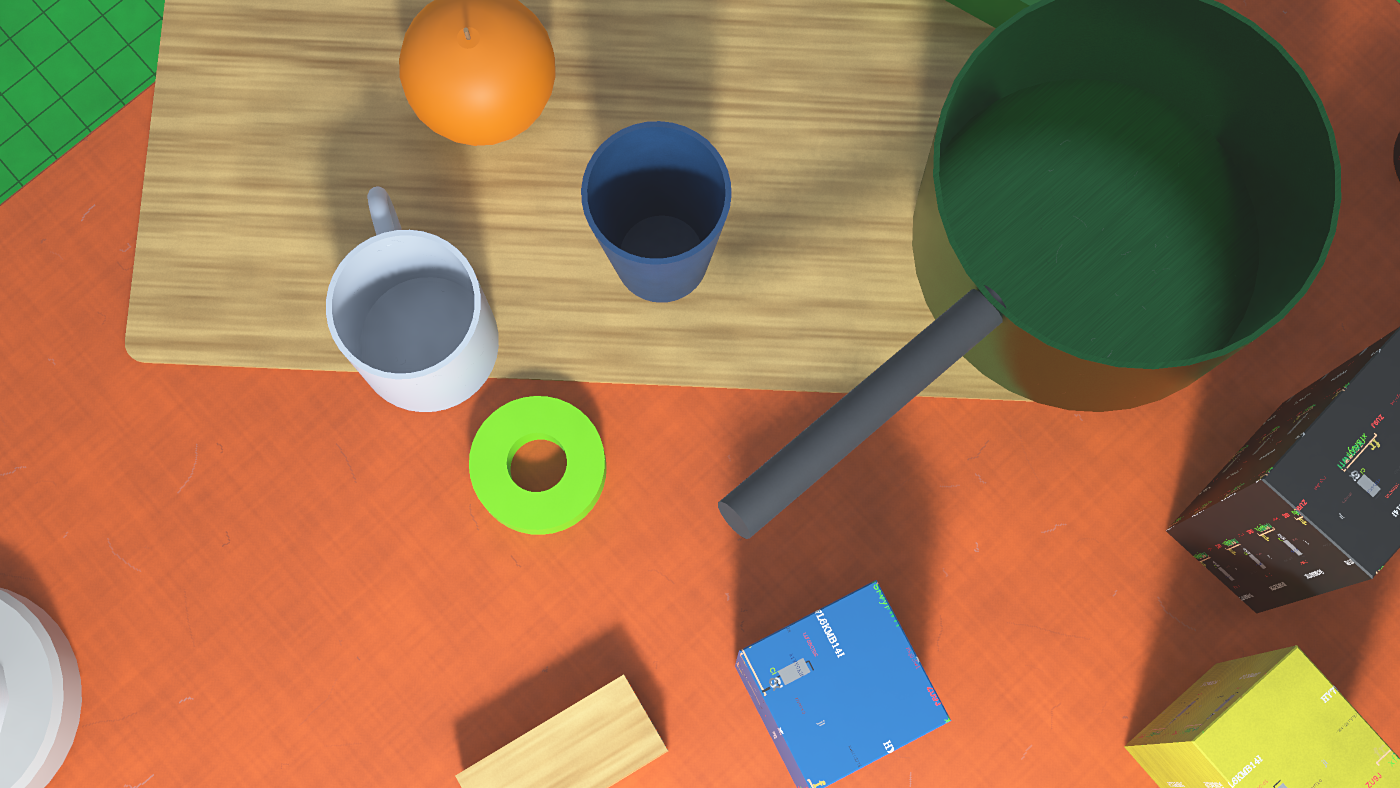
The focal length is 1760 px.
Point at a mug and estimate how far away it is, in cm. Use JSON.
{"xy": [411, 315], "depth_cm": 96.3}
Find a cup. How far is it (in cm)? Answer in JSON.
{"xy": [657, 206], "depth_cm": 96.3}
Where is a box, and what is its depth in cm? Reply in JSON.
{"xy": [840, 688], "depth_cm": 81.0}
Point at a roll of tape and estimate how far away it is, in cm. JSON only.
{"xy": [522, 430], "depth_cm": 93.7}
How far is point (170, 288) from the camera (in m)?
0.971
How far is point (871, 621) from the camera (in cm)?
81.7
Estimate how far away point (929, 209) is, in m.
0.889
